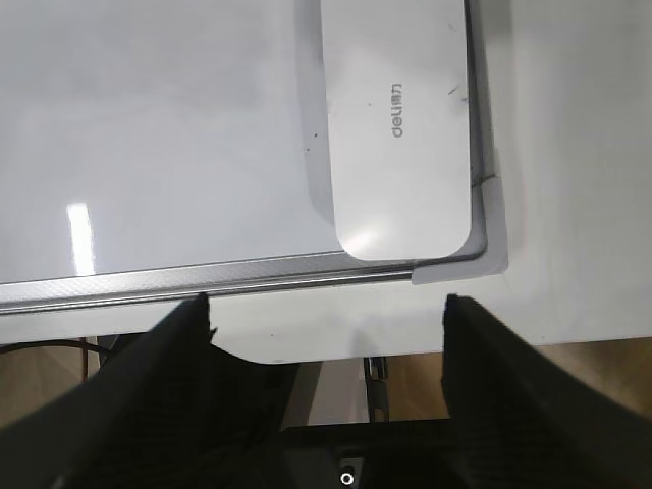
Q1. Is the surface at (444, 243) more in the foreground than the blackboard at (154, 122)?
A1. yes

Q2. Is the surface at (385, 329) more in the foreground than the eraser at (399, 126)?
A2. no

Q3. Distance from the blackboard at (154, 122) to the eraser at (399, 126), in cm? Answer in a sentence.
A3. A straight line from the eraser at (399, 126) to the blackboard at (154, 122) would be 13.0cm long.

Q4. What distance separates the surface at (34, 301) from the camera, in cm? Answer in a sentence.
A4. From where the picture was taken, the surface at (34, 301) is about 28.0cm away.

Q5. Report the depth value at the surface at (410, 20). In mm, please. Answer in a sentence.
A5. Seen from the camera, the surface at (410, 20) lies at a depth of 211mm.

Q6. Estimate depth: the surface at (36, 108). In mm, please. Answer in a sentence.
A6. The surface at (36, 108) appears at a camera distance of 268mm.

